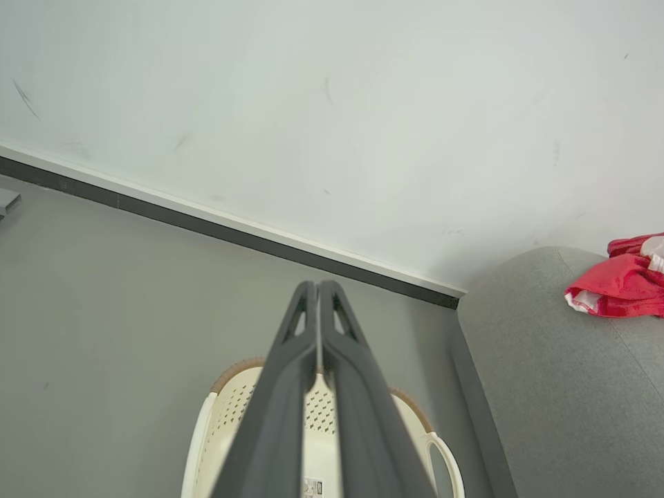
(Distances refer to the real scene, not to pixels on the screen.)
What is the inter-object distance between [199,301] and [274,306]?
0.476 ft

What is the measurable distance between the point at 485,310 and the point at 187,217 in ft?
2.044

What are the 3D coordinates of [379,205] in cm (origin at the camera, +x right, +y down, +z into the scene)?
(9.5, -9.0, 70.2)

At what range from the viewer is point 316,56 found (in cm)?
52.4

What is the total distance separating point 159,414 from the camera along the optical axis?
44.7cm

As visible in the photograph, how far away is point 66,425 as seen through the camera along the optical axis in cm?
38.9

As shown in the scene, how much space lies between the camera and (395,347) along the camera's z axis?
0.734 metres

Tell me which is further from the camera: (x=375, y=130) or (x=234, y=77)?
(x=375, y=130)

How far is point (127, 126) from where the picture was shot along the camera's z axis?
57.6 centimetres

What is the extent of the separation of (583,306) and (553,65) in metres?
0.372

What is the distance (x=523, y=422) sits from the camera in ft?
1.665

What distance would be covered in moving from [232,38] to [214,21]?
3.2cm

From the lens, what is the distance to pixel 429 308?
2.892 ft

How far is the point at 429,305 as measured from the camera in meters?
0.890

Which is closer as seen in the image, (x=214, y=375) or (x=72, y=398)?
(x=72, y=398)

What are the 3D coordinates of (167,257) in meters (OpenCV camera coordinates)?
(-0.323, 0.016, 0.645)

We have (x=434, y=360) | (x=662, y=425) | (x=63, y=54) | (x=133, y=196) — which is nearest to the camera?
(x=662, y=425)

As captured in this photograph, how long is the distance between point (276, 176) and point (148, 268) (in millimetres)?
297

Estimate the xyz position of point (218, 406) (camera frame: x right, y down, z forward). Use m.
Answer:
(-0.128, 0.179, 0.368)

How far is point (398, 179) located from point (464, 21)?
0.858 feet

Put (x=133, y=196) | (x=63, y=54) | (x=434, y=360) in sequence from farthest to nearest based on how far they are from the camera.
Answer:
(x=434, y=360) → (x=133, y=196) → (x=63, y=54)

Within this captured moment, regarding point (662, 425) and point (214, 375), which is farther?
point (214, 375)

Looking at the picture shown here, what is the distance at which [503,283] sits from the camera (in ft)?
2.106
